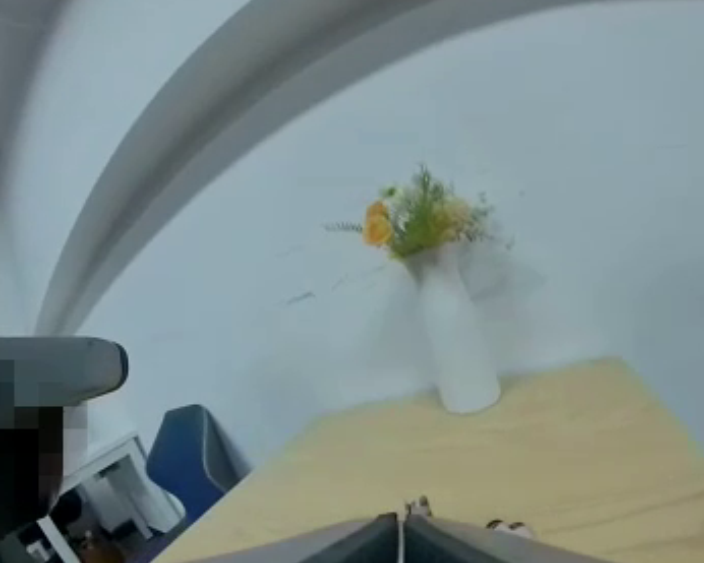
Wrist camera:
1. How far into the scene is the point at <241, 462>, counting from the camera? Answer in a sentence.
From the viewpoint of this photo, the point at <241, 462> is 87.4 cm away.
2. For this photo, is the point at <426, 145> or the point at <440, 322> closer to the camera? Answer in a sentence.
Out of the point at <426, 145> and the point at <440, 322>, closest to the camera is the point at <440, 322>.
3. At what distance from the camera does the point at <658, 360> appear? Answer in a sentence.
Along the camera's viewing axis, the point at <658, 360> is 35.6 cm out.
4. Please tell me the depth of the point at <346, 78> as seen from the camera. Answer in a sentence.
The range from the camera to the point at <346, 78> is 58.9 cm.
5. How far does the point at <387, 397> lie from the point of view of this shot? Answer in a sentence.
From where the picture was taken, the point at <387, 397> is about 60.2 cm away.
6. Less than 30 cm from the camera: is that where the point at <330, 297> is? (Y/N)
N
